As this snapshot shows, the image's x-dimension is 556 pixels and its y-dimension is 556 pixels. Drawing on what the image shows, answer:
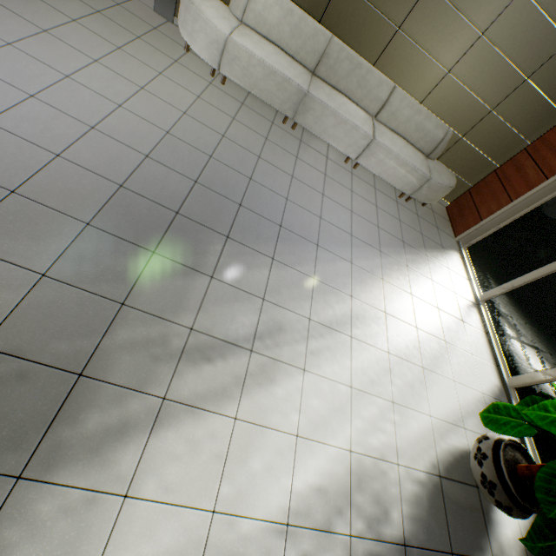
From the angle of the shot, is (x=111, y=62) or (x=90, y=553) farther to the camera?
(x=111, y=62)

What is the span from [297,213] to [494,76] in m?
3.78

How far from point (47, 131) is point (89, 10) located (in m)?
2.38

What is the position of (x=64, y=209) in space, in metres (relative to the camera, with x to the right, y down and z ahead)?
(-1.60, -0.51, 2.08)

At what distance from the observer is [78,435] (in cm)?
151

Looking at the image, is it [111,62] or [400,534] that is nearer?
[400,534]

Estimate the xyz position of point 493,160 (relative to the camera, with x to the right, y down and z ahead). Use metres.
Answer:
(3.91, -2.14, 5.05)

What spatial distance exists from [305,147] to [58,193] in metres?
3.34

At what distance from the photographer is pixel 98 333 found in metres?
1.79

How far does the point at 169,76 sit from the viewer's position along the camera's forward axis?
3.54 m

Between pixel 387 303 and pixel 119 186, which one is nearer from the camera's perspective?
pixel 119 186

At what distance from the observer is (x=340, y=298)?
3016mm

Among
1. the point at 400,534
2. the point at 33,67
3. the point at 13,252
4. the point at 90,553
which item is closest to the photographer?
the point at 90,553

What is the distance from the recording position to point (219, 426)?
1854 mm

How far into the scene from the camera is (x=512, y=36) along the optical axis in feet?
12.4

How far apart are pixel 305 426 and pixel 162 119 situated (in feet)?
11.1

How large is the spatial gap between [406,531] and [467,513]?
0.79 metres

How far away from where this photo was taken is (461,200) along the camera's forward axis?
221 inches

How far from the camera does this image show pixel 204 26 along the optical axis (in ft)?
11.8

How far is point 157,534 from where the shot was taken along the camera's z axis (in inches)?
57.8

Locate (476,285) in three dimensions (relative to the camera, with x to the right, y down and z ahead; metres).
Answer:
(3.39, 0.13, 4.74)

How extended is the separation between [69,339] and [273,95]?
13.1ft

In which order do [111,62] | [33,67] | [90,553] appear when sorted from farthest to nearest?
[111,62], [33,67], [90,553]
